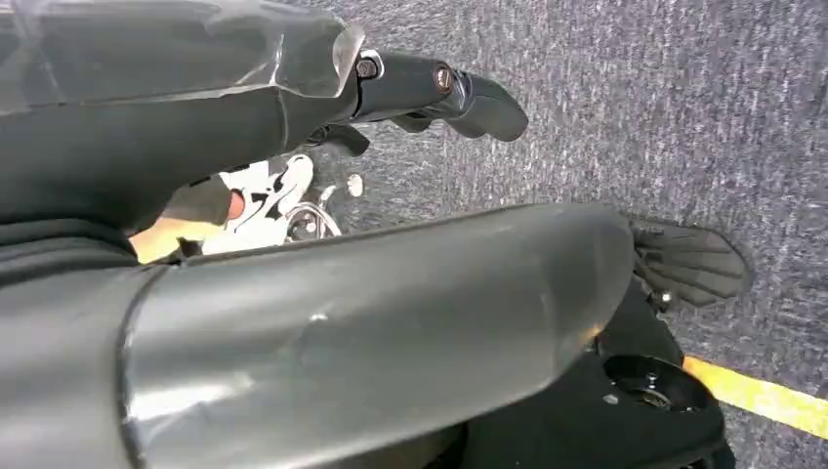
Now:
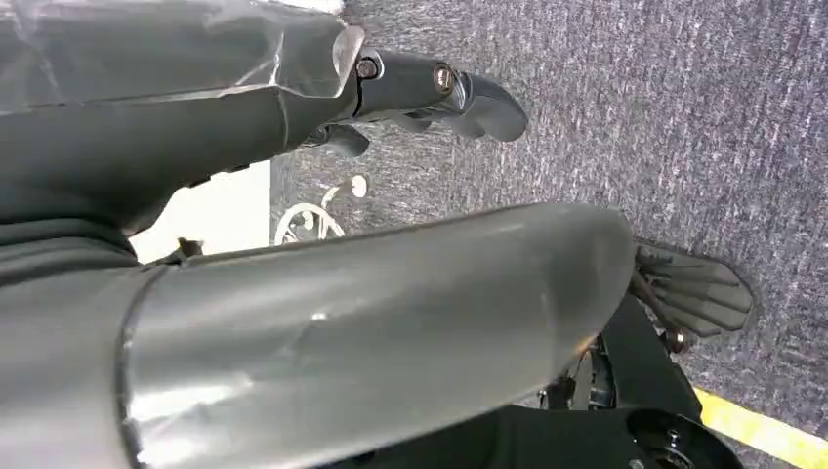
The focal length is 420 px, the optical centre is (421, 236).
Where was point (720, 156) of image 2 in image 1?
[703, 127]
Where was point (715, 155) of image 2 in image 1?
[698, 127]
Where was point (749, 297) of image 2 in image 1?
[741, 264]
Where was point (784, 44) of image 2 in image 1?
[757, 12]
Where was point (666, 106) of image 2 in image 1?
[648, 83]
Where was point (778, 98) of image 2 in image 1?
[755, 65]
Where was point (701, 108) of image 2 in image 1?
[682, 82]
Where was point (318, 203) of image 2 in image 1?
[316, 204]
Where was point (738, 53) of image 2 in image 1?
[713, 24]
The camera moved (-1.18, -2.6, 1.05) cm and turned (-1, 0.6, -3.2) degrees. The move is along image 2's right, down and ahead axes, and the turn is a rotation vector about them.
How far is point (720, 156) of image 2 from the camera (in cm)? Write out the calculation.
Same point in image 1: (703, 127)
Lens distortion: small
With the camera's turn undone = (703, 127) rotated by (1, -0.6, 3.2) degrees = (704, 136)
Disparity in y = 136 - 156 = -20 px
Pixels from centre = 136 - 236 = -100 px
Depth = (focal length * move down - pixels from centre * move ahead) / disparity = (420 * (-2.6) - (-100) * 1.05) / (-20) = (-1092 - (-105)) / (-20) = -987 / (-20) = 49.4 cm
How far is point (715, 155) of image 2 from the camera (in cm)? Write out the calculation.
Same point in image 1: (698, 127)
Lens distortion: small
With the camera's turn undone = (698, 127) rotated by (1, -0.6, 3.2) degrees = (699, 135)
Disparity in y = 135 - 155 = -20 px
Pixels from centre = 135 - 236 = -101 px
Depth = (focal length * move down - pixels from centre * move ahead) / disparity = (420 * (-2.6) - (-101) * 1.05) / (-20) = (-1092 - (-106.05)) / (-20) = -985.95 / (-20) = 49.3 cm
